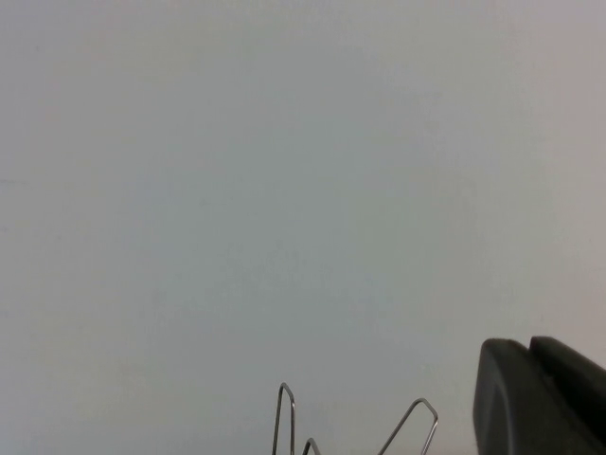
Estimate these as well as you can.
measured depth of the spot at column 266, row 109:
0.554 meters.
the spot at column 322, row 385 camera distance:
0.620 meters.
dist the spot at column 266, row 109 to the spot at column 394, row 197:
0.156 meters.
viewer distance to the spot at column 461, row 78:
0.562 meters.
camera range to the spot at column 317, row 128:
0.561 meters.
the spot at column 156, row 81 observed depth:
0.542 meters.
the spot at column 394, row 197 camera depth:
0.581 meters.
